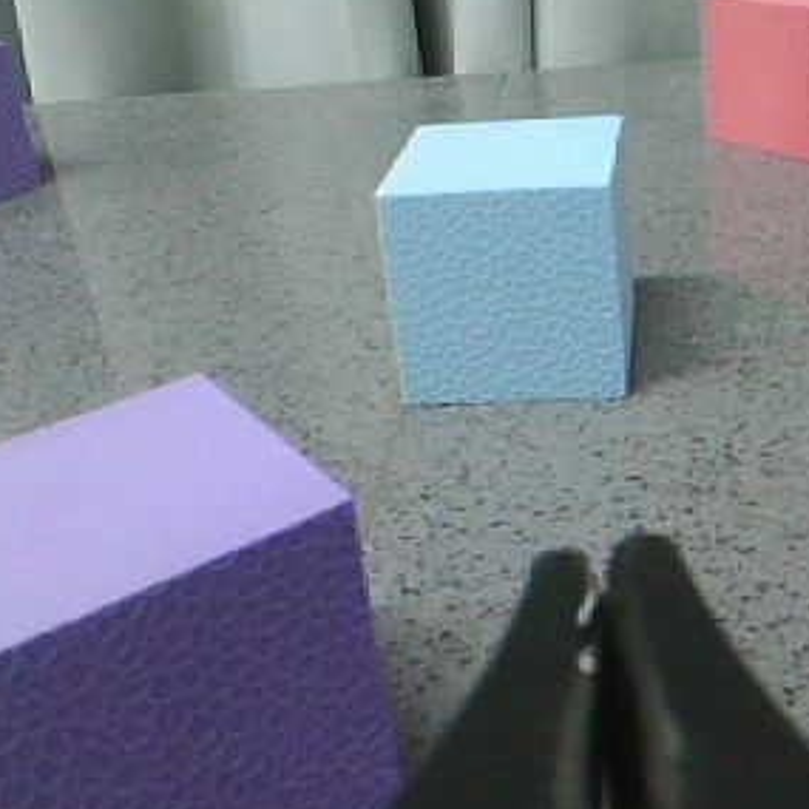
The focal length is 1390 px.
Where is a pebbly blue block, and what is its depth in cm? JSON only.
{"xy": [503, 242], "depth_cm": 35.2}
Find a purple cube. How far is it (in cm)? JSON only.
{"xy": [120, 591], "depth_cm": 19.6}
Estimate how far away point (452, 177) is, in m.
0.360
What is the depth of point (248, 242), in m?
0.496
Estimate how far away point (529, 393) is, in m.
0.369
